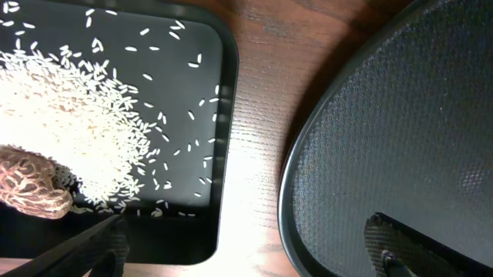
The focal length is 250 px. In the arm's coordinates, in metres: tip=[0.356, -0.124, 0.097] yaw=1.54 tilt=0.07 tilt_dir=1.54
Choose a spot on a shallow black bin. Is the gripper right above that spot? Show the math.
Shallow black bin: at (173, 238)
Spot straight below the gripper: (237, 122)
Gap right in the image ≈ -0.057 m
Gap up in the image ≈ -0.099 m
Image right, in the arm's axes = (cos(yaw), sin(yaw)) = (cos(1.54), sin(1.54)) = (0.031, 1.000)
Image up, in the arm's axes = (-sin(yaw), cos(yaw)) = (-1.000, 0.031)
Move = gap right × image right + gap up × image up = -0.057 × (0.031, 1.000) + (-0.099) × (-1.000, 0.031) = (0.097, -0.060) m
New position = tip + move = (0.356, -0.124) + (0.097, -0.060) = (0.453, -0.184) m
Length of the move = √(0.097² + (-0.060)²) = 0.114 m
Lined up (within 0.02 m)? 0.114 ≥ 0.02, so no
